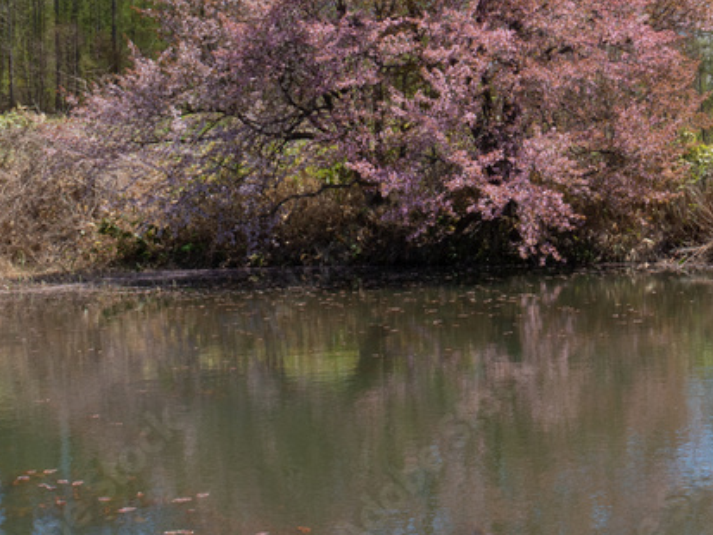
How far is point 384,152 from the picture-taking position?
57.3 feet

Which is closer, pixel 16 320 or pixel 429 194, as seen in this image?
pixel 16 320

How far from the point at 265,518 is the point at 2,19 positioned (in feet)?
173

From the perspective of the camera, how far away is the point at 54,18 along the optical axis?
57.8 meters

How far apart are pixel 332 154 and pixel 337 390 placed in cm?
915

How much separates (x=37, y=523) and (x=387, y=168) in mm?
11227

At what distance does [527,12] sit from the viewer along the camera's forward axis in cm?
1676

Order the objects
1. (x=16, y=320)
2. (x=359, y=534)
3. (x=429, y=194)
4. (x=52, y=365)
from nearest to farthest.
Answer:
(x=359, y=534) < (x=52, y=365) < (x=16, y=320) < (x=429, y=194)

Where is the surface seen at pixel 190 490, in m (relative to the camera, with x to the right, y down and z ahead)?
(-0.95, 1.31, 6.78)

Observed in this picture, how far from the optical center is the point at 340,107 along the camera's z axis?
17.8 metres

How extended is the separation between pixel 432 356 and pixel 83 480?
455cm

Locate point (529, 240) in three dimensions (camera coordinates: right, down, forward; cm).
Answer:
(260, -40, 1656)

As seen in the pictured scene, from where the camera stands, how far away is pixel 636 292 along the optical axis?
50.5 feet

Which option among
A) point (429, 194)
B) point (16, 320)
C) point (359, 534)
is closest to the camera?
point (359, 534)

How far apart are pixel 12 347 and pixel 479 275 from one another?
8.28m

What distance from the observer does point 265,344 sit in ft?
39.6

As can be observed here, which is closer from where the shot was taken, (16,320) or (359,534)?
(359,534)

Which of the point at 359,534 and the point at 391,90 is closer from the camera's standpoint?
the point at 359,534

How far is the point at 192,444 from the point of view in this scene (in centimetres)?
786

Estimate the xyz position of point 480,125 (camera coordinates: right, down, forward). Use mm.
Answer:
(1985, -2274, 17546)

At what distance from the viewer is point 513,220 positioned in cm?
1782

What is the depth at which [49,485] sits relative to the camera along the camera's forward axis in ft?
23.2

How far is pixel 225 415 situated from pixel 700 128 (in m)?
13.0
